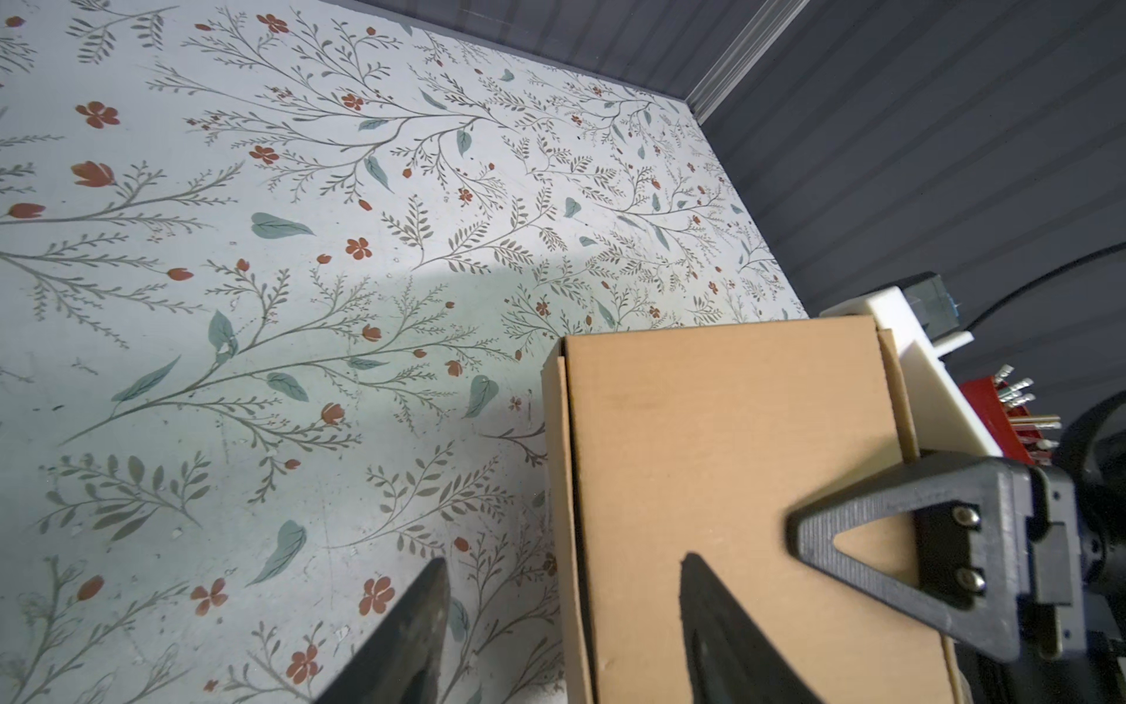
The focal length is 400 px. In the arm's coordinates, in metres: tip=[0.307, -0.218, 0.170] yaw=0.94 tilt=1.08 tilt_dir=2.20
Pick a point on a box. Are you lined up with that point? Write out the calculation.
Box: pixel (705, 426)
Spot straight below the gripper: (416, 594)
Error right in the picture ≈ 0.070 m
Error up in the picture ≈ 0.050 m
Picture right, in the arm's axes = (cos(yaw), sin(yaw)) = (cos(0.94), sin(0.94)) = (0.590, 0.808)
Picture up, in the arm's axes = (-sin(yaw), cos(yaw)) = (-0.808, 0.590)
Move = error right × picture right + error up × picture up = 0.070 × (0.590, 0.808) + 0.050 × (-0.808, 0.590) = (0.001, 0.086) m
New position = tip + move = (0.307, -0.218) + (0.001, 0.086) = (0.308, -0.132) m
Length of the move = √(0.001² + 0.086²) = 0.086 m
Lined up (within 0.02 m)? 0.086 ≥ 0.02, so no
